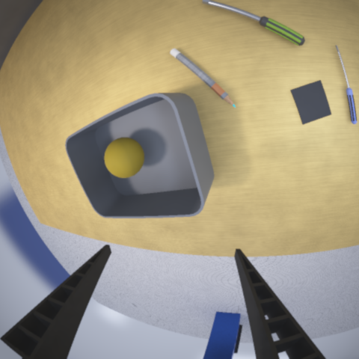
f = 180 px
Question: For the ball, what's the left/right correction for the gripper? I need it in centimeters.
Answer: 7.9 to the left

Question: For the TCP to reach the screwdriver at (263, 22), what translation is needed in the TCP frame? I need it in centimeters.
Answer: 10.9 to the right, 24.6 up, 8.7 forward

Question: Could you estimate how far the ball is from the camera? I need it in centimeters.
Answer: 24.2

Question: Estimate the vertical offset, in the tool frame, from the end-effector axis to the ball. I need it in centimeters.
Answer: 5.8 up

